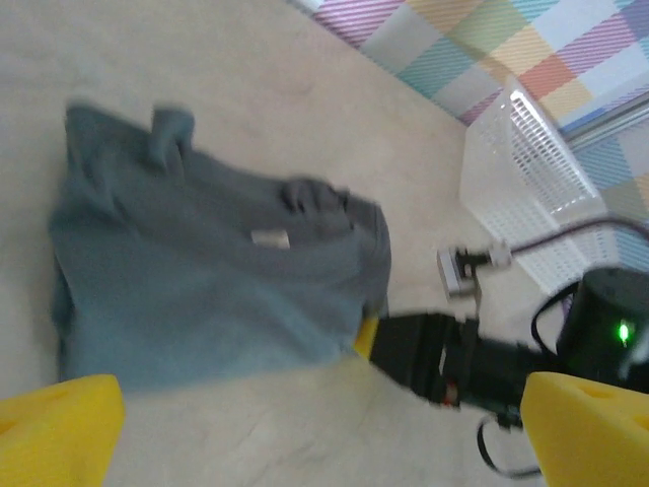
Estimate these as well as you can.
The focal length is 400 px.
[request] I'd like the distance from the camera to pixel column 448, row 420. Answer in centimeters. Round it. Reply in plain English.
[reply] Relative to the camera, pixel column 448, row 420 sits at a depth of 41 centimeters.
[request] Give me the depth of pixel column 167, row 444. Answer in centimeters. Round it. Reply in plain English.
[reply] In this image, the depth of pixel column 167, row 444 is roughly 24 centimeters.
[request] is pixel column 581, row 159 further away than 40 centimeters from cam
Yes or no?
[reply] yes
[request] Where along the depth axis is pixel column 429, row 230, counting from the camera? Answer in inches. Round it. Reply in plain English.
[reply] From where the picture was taken, pixel column 429, row 230 is about 20 inches away.
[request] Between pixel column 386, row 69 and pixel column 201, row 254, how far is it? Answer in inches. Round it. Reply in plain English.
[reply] Between pixel column 201, row 254 and pixel column 386, row 69, the distance is 19 inches.
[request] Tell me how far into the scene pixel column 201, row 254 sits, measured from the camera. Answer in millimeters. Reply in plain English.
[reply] In this image, the depth of pixel column 201, row 254 is roughly 270 millimeters.
